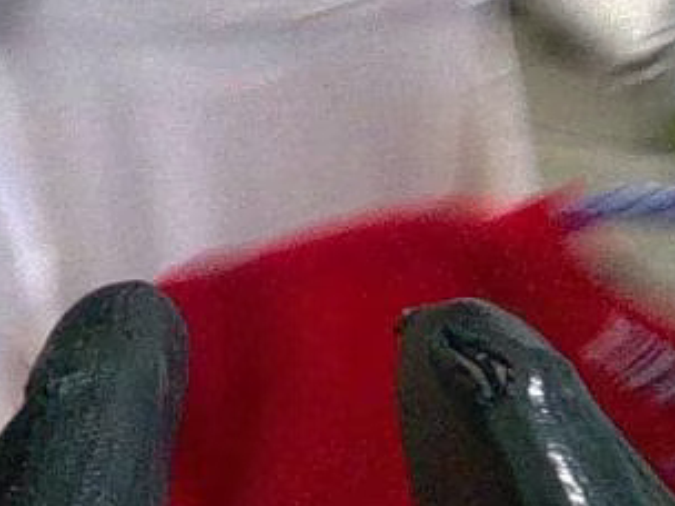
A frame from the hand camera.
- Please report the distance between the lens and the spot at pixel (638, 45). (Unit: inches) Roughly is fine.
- approximately 30 inches
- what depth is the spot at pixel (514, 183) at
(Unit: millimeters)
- approximately 672 millimeters
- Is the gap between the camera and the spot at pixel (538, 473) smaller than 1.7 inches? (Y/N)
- N
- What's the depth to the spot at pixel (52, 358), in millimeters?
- approximately 78 millimeters
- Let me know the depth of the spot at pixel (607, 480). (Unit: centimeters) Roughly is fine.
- approximately 7 centimeters
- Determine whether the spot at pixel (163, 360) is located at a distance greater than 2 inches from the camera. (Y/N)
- Y
